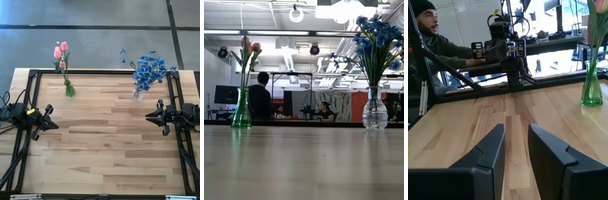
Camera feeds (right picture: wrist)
### Could you check which is nearer to the camera, the point at (574, 132) or the point at (569, 111)?
the point at (574, 132)

### Which one is more in the foreground, the point at (547, 169) or the point at (516, 137)?
the point at (547, 169)

### Report the depth value at the point at (487, 115).
23.4 inches

### What distance separates the point at (486, 61) from the camera?
46.4 inches

